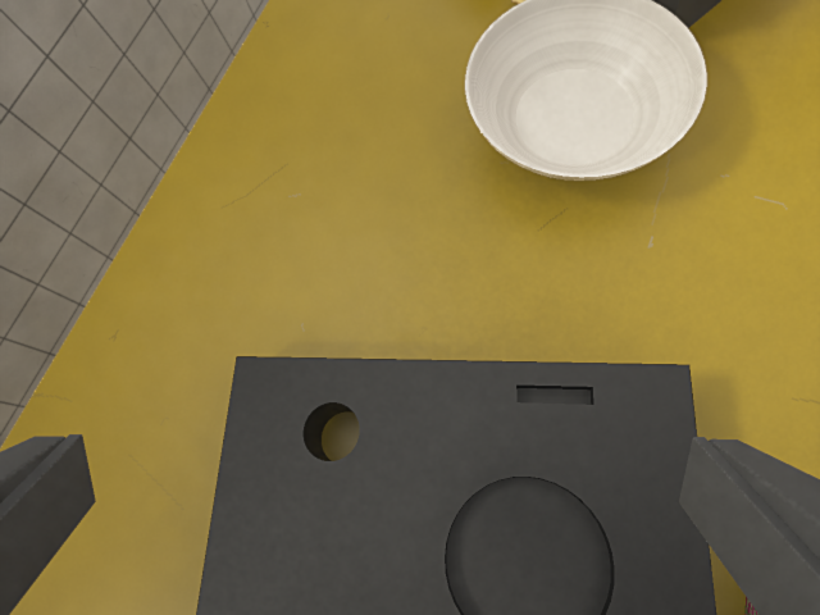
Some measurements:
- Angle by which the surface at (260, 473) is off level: 0 deg
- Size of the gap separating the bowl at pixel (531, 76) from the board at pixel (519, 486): 6 cm
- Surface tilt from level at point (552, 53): 41 deg
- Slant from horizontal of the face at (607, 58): 41 deg
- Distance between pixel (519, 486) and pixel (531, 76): 15 cm
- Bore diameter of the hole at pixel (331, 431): 2 cm
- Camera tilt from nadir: 21 deg
